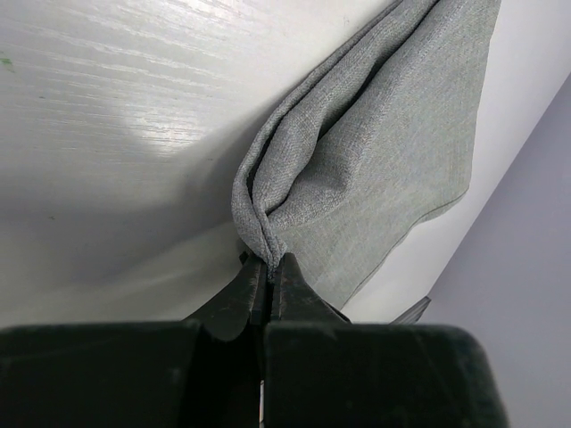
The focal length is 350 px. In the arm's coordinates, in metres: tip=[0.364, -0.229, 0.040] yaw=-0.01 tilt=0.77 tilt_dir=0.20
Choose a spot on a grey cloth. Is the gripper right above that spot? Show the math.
Grey cloth: pixel (361, 156)
Going straight down, the gripper lands at: (233, 223)
Gap right in the picture ~ 0.059 m
Gap up in the picture ~ 0.024 m
Picture right, in the arm's axes = (cos(yaw), sin(yaw)) = (cos(-0.01), sin(-0.01)) = (1.000, -0.010)
Picture up, in the arm's axes = (-sin(yaw), cos(yaw)) = (0.010, 1.000)
Move = gap right * picture right + gap up * picture up = 0.059 * (1.000, -0.010) + 0.024 * (0.010, 1.000) = (0.059, 0.023) m
New position = tip + move = (0.364, -0.229) + (0.059, 0.023) = (0.423, -0.206) m
Distance to move = sqrt(0.059**2 + 0.023**2) = 0.063 m
Lined up (within 0.02 m)? 0.063 >= 0.02, so no
